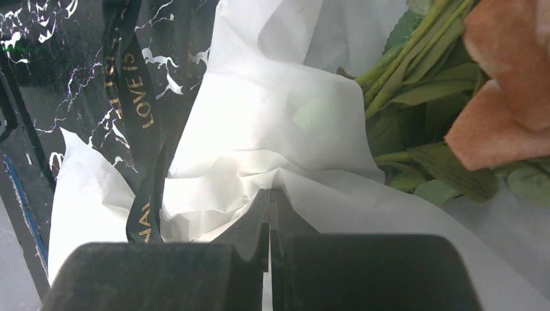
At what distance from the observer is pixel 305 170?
12.5cm

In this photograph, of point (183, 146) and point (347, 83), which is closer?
point (347, 83)

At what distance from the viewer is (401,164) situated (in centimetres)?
11.5

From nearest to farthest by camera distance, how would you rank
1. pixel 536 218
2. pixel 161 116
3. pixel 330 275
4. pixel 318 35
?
1. pixel 330 275
2. pixel 536 218
3. pixel 318 35
4. pixel 161 116

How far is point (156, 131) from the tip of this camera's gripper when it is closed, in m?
0.090

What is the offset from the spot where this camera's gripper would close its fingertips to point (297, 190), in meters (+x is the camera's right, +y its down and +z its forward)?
(0.011, -0.005, -0.027)

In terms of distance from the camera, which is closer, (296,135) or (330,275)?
(330,275)

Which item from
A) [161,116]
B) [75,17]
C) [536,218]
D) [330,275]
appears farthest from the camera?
[75,17]

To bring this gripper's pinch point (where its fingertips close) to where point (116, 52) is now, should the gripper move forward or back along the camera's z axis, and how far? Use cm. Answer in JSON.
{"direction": "forward", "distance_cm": 2.6}

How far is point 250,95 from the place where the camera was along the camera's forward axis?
0.127 meters

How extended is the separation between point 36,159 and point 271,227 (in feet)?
1.086

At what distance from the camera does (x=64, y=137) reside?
10.30 inches

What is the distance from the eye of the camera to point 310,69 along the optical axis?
0.114m

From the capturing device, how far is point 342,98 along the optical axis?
0.111 metres

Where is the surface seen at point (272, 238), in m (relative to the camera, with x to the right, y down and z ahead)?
(-0.001, 0.024, 0.083)

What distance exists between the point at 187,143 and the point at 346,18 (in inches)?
3.85

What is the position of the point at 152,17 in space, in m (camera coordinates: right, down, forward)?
(-0.079, -0.091, 0.180)

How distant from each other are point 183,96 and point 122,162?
0.090 metres

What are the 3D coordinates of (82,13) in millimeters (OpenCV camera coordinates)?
(-150, -113, 216)

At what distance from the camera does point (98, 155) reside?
0.238 m

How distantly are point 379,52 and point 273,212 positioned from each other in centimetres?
8.1

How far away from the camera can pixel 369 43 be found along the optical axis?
0.122 m

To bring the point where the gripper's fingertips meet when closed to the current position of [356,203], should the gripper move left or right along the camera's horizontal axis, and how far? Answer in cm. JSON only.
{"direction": "right", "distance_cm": 3.5}

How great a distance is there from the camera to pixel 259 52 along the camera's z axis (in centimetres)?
11.9

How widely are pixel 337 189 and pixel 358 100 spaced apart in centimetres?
3.7

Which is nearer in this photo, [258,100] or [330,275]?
[330,275]

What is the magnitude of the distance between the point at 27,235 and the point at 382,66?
1.436 ft
